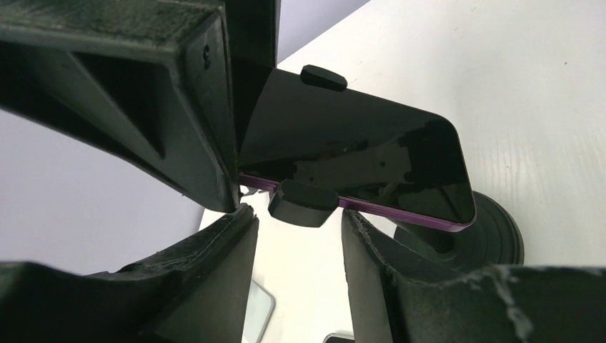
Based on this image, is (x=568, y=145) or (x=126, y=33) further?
(x=568, y=145)

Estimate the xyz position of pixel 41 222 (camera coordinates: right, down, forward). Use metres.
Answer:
(-0.434, 0.078, 0.499)

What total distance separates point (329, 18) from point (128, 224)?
1.897 feet

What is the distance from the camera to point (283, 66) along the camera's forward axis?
71.0cm

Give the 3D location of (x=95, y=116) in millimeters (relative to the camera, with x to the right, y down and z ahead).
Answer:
(-64, -18, 93)

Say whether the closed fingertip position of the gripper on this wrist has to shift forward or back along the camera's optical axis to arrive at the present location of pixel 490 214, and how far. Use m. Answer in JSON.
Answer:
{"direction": "forward", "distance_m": 0.117}

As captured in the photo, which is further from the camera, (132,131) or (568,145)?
(568,145)

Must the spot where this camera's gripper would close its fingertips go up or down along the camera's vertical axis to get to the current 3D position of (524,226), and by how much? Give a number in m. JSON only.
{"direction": "down", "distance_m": 0.026}

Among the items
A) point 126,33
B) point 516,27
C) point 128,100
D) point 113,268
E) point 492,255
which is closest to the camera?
point 126,33

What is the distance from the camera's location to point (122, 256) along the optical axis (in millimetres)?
574

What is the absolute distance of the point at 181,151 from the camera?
0.327 ft

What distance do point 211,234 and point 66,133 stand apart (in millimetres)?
53

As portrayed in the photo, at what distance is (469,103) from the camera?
1.109ft

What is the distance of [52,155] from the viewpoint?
0.53m

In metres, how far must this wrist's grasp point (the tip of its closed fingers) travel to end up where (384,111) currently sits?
0.07

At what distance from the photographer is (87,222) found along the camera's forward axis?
54.5 centimetres

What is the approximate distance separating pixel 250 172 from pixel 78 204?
569 millimetres

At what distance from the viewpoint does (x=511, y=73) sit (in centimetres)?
31.7

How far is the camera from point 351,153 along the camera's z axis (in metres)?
0.14

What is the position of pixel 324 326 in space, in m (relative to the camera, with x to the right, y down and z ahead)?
(0.020, 0.173, 0.352)

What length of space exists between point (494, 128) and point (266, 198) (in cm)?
35.7

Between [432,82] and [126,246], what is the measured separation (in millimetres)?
592

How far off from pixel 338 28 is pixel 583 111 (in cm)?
45.2

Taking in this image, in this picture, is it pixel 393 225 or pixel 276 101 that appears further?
pixel 393 225

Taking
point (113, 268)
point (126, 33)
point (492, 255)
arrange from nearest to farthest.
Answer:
point (126, 33) < point (492, 255) < point (113, 268)

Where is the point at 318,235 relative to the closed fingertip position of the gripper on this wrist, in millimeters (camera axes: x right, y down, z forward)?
(20, 65, 268)

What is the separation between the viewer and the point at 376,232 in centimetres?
10.4
